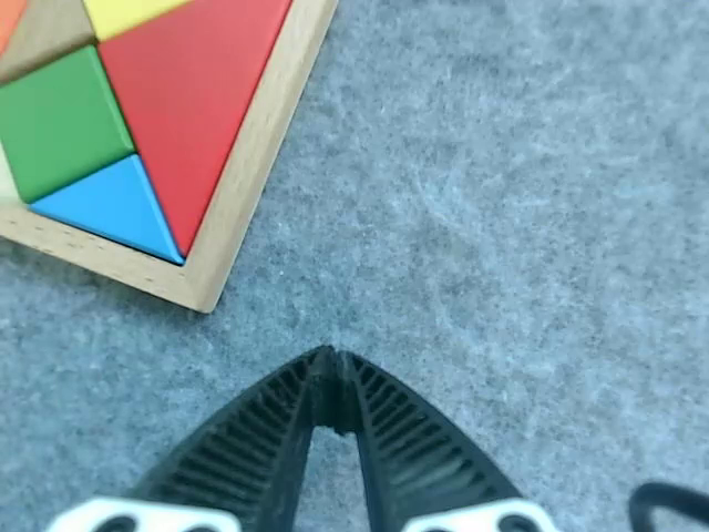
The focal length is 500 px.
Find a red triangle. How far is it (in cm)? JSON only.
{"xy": [185, 71], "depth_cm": 14.0}
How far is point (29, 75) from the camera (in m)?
0.14
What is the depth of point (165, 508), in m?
0.07
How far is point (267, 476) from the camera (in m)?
0.09
